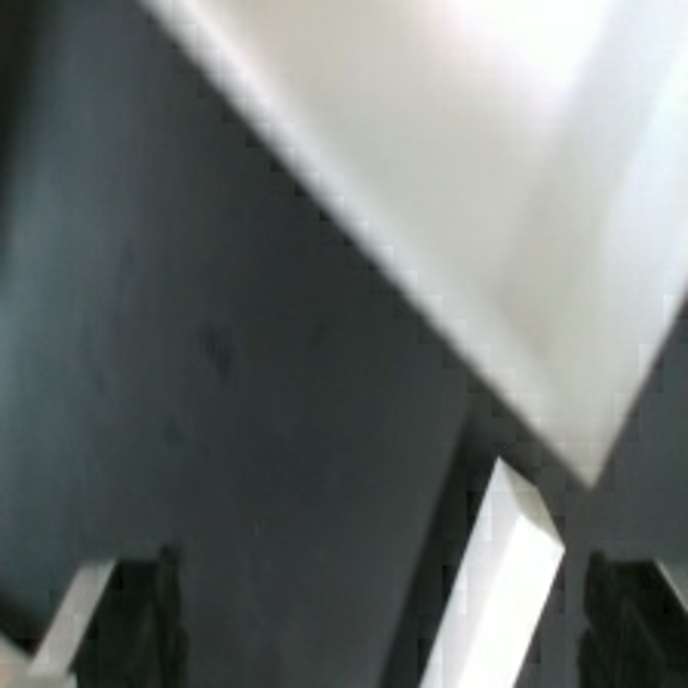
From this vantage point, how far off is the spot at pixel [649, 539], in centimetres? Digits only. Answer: 23.0
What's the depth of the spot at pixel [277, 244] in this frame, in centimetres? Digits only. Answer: 20.7
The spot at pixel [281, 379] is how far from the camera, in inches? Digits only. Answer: 8.5
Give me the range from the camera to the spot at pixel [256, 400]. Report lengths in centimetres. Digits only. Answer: 21.8
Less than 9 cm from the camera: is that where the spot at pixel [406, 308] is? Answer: no
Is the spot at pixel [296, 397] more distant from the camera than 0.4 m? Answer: no
